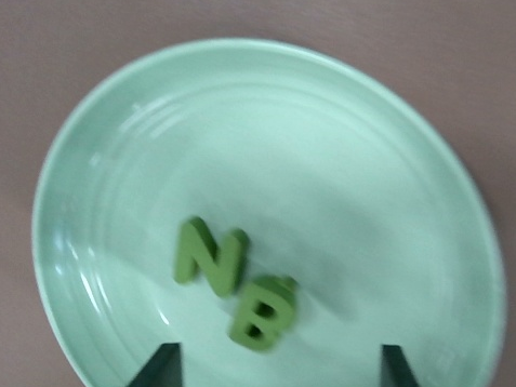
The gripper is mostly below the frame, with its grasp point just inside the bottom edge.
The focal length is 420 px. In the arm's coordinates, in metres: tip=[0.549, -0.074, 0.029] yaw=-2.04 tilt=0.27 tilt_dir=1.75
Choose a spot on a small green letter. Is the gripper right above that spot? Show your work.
Small green letter: pixel (265, 314)
Going straight down, the gripper lands at: (299, 331)
Gap right in the picture ≈ -0.012 m
Gap up in the picture ≈ 0.016 m
Picture right, in the arm's axes = (cos(yaw), sin(yaw)) = (cos(-2.04), sin(-2.04)) = (-0.452, -0.892)
Picture up, in the arm's axes = (-sin(yaw), cos(yaw)) = (0.892, -0.452)
Move = gap right × picture right + gap up × picture up = -0.012 × (-0.452, -0.892) + 0.016 × (0.892, -0.452) = (0.020, 0.003) m
New position = tip + move = (0.549, -0.074) + (0.020, 0.003) = (0.569, -0.071) m
Length of the move = √(0.020² + 0.003²) = 0.02022 m
Lined up (within 0.02 m)? 0.02022 ≥ 0.02, so no
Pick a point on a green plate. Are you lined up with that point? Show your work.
Green plate: pixel (265, 138)
Going straight down, the gripper lands at: (299, 331)
Gap right in the picture ≈ -0.012 m
Gap up in the picture ≈ 0.089 m
Picture right, in the arm's axes = (cos(yaw), sin(yaw)) = (cos(-2.04), sin(-2.04)) = (-0.452, -0.892)
Picture up, in the arm's axes = (-sin(yaw), cos(yaw)) = (0.892, -0.452)
Move = gap right × picture right + gap up × picture up = -0.012 × (-0.452, -0.892) + 0.089 × (0.892, -0.452) = (0.085, -0.030) m
New position = tip + move = (0.549, -0.074) + (0.085, -0.030) = (0.634, -0.104) m
Length of the move = √(0.085² + (-0.030)²) = 0.090 m
Lined up (within 0.02 m)? 0.090 ≥ 0.02, so no
